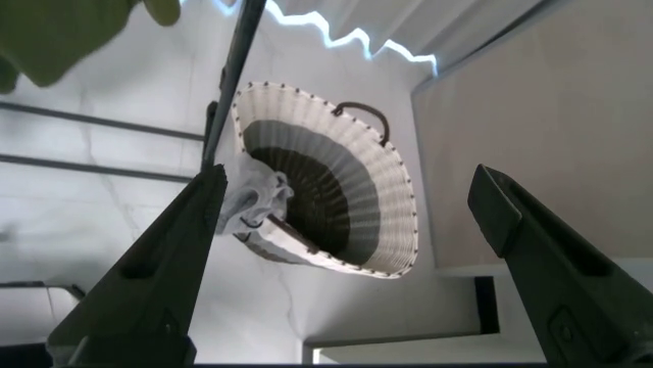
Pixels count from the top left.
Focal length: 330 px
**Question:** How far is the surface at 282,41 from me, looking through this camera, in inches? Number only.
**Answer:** 50.3

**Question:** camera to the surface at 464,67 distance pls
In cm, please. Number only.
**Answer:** 129.2

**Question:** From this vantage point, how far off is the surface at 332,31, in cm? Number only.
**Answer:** 134.9

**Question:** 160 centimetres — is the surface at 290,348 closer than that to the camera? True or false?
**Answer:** true

